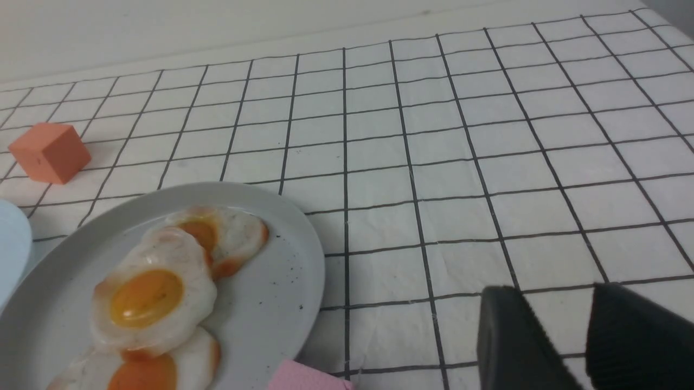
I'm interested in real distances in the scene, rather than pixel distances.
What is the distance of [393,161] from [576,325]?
0.172 metres

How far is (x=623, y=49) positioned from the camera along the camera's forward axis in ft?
1.451

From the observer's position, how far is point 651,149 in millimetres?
344

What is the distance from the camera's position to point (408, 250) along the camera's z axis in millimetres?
306

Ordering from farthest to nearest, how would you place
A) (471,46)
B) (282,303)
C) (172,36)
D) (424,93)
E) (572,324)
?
1. (172,36)
2. (471,46)
3. (424,93)
4. (282,303)
5. (572,324)

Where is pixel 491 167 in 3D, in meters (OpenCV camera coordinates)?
(0.095, -0.026, 0.351)

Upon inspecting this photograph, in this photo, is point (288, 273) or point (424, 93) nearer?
point (288, 273)

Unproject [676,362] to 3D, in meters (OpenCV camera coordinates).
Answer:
(0.054, 0.027, 0.083)

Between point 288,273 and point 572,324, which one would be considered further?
point 288,273

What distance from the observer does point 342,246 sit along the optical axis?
0.315 m

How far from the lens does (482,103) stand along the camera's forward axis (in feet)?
1.342

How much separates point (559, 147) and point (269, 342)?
244mm

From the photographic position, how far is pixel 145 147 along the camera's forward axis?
42.4 centimetres

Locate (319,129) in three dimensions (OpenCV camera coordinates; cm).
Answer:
(-3.2, -6.2, 41.2)

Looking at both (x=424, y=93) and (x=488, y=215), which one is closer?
(x=488, y=215)

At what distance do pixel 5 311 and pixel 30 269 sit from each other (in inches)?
1.19

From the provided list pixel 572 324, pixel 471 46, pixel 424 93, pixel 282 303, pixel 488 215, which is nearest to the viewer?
pixel 572 324

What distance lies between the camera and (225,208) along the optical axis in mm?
344

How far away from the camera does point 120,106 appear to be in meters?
0.479

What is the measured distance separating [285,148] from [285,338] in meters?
0.176

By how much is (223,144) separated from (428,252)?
20.7cm

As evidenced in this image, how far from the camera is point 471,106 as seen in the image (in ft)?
1.340

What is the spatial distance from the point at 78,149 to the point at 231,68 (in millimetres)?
171
